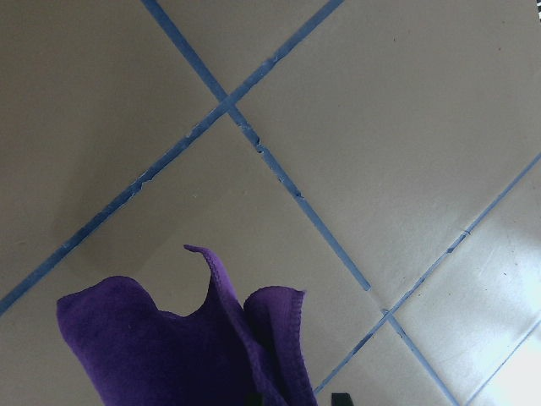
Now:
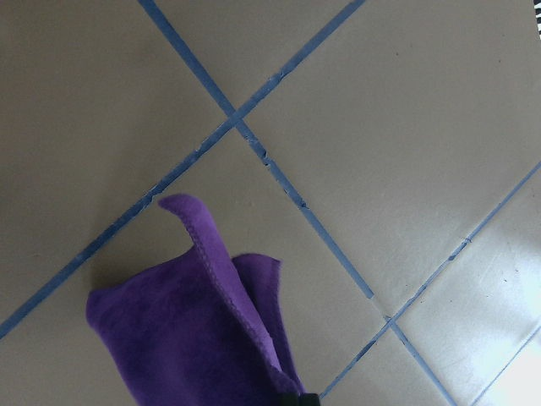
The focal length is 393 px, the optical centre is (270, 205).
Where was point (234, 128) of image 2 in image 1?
[226, 114]
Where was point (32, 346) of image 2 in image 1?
[19, 336]
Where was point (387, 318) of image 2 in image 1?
[384, 311]
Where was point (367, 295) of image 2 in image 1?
[364, 287]
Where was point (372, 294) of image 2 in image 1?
[369, 286]
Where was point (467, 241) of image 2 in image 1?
[465, 233]
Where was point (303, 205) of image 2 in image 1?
[298, 195]
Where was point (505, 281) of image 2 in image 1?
[505, 274]
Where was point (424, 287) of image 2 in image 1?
[422, 279]
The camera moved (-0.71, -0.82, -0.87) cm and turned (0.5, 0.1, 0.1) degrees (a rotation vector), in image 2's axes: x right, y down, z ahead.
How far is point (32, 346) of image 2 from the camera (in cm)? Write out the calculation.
Same point in image 1: (19, 336)
Lens distortion: small
Without the rotation = (19, 336) rotated by (-0.5, -0.1, -0.1) degrees = (18, 340)
Shift in x = 18 − 32 = -14 px
Pixels from centre = 18 − 270 = -252 px
Depth = (focal length × move right − pixels from centre × move ahead) / shift = (393 × (-0.71) − (-252) × (-0.87)) / (-14) = (-279.03 − 219.24) / (-14) = -498.27 / (-14) = 35.6 cm
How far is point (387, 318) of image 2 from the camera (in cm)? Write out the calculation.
Same point in image 1: (384, 311)
Lens distortion: small
Without the rotation = (384, 311) rotated by (-0.5, -0.1, -0.1) degrees = (384, 314)
Shift in y = 314 − 318 = -4 px, too small to triangulate
Estimated depth ≈ 57.8 cm
